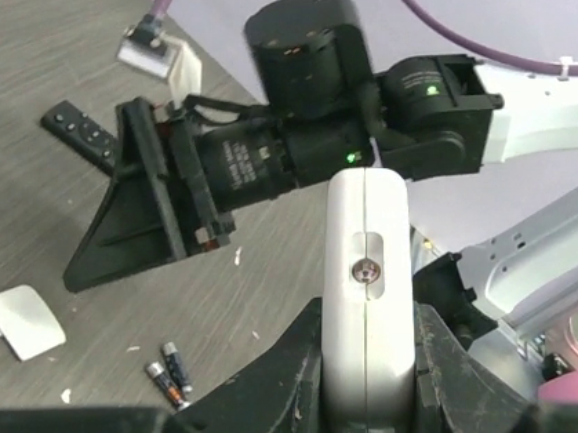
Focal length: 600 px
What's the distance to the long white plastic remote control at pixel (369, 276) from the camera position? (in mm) Maybe 111 millimetres.
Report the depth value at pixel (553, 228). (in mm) Around 500 millimetres.
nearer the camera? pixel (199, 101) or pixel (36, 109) Pixel (199, 101) is closer.
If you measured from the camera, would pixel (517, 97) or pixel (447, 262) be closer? Pixel (517, 97) is in front.
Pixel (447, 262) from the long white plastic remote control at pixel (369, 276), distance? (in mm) approx 480 millimetres
